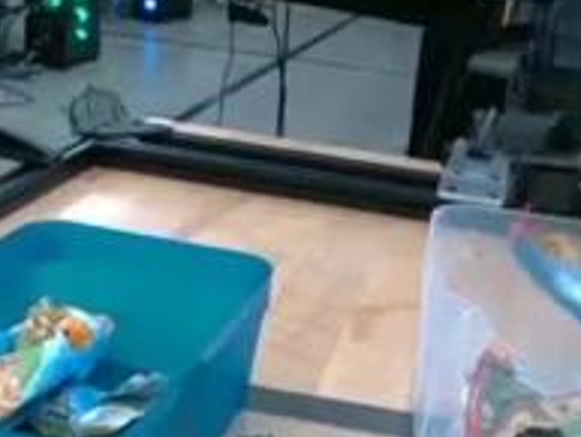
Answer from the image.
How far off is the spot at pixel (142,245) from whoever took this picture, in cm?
Maybe 46.1 cm.
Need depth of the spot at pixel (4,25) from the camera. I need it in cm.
The spot at pixel (4,25) sits about 446.2 cm away.
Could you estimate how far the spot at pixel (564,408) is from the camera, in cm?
Roughly 40.9 cm from the viewpoint.
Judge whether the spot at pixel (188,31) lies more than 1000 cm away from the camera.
no
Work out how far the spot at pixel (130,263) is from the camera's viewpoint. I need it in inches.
Roughly 18.3 in.
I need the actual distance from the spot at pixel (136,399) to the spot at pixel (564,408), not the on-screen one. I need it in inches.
~7.1 in
